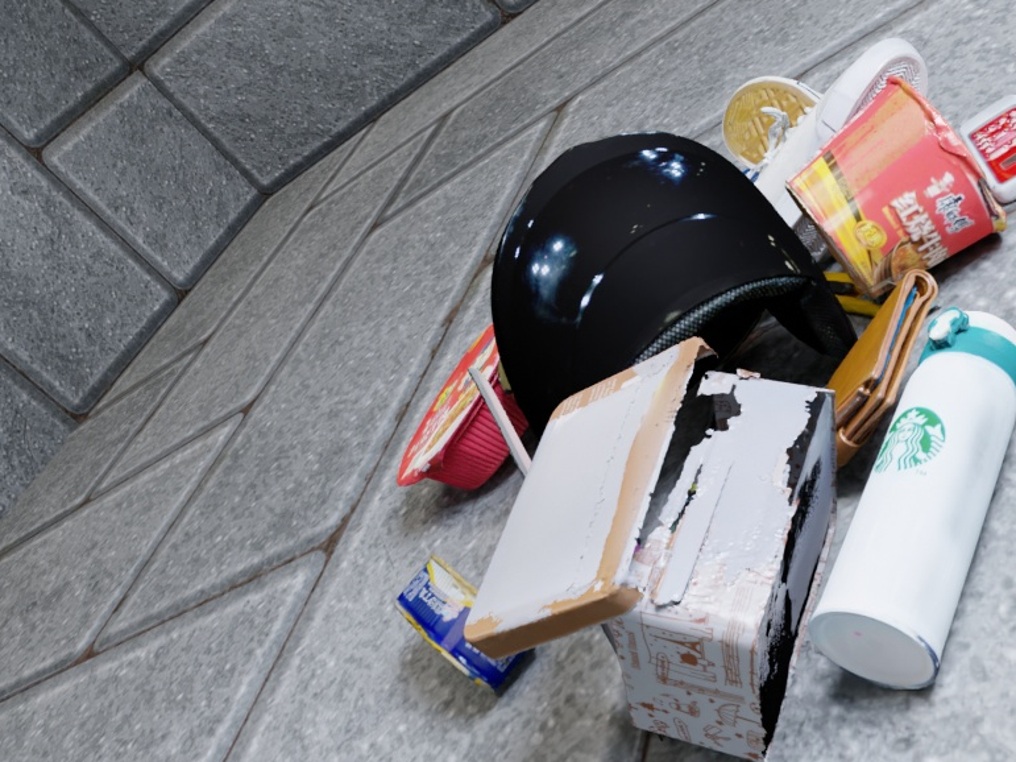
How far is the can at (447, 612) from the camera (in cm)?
88.6
